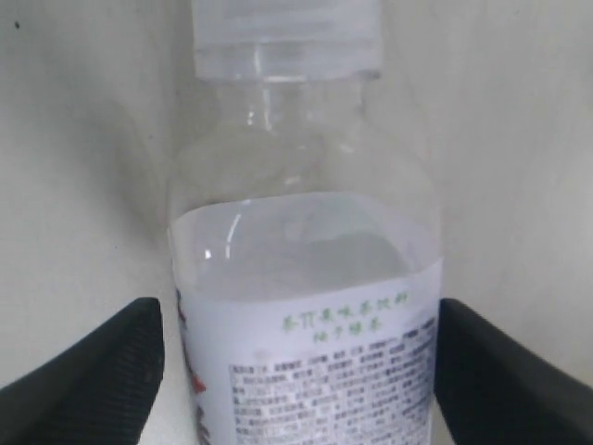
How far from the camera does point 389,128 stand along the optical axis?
0.495 feet

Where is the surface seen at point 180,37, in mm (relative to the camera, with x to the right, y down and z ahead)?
(-31, -45, 124)

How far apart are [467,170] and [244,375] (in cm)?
11.4

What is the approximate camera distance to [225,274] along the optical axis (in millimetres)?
90

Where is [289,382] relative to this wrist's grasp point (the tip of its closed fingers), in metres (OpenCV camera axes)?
(-0.003, 0.001, -0.029)

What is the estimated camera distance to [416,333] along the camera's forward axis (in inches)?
3.88

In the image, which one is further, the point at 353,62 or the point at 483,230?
the point at 483,230

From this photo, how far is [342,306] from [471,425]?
0.037 meters

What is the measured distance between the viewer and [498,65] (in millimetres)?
156

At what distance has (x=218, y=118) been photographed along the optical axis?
0.133 metres

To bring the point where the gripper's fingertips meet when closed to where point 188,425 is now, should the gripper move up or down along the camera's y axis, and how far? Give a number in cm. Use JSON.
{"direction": "down", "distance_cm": 4.5}

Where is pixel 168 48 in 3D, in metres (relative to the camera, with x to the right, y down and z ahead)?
(-0.034, -0.042, 0.124)

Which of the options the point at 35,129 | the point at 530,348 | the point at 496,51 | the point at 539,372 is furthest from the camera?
the point at 530,348

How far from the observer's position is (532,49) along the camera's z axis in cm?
15.8

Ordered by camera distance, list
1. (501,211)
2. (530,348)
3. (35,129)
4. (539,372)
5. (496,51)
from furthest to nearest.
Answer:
(530,348), (501,211), (496,51), (35,129), (539,372)

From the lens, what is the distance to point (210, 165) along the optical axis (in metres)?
0.135

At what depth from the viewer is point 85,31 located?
117 millimetres

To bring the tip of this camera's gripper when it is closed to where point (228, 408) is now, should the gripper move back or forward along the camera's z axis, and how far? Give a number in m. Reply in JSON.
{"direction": "back", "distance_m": 0.027}

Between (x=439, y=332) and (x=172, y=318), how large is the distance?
0.084m

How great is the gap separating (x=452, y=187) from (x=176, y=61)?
0.103 metres

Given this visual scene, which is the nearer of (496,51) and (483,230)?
(496,51)

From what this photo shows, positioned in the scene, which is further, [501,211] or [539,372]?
[501,211]

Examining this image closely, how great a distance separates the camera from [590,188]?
18.6cm

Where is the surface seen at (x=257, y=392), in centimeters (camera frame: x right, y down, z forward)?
(-0.7, 3.7, 9.1)

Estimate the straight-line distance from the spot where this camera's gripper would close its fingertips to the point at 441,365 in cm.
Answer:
3.5
